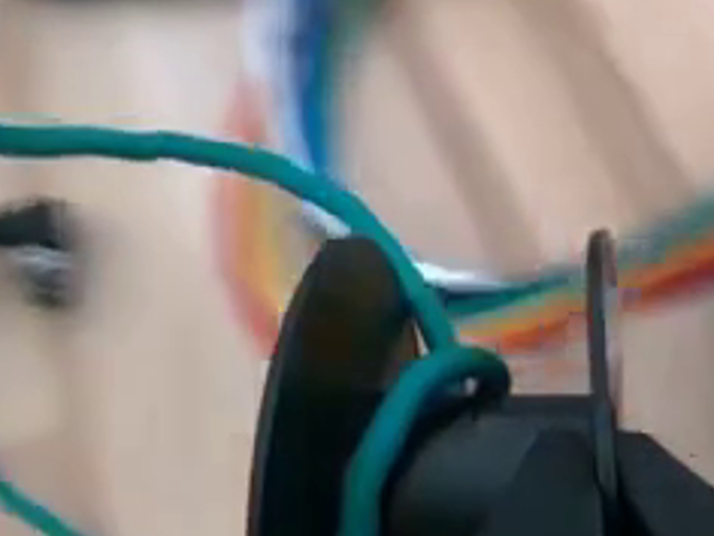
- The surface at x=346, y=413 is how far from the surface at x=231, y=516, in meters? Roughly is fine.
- around 0.12 m
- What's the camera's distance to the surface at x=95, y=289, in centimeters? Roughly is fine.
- around 28 cm
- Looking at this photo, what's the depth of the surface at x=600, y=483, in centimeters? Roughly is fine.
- around 9 cm
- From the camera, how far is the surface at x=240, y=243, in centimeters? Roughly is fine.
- around 27 cm
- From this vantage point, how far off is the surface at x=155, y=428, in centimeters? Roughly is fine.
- around 25 cm
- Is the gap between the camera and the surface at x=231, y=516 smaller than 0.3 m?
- yes
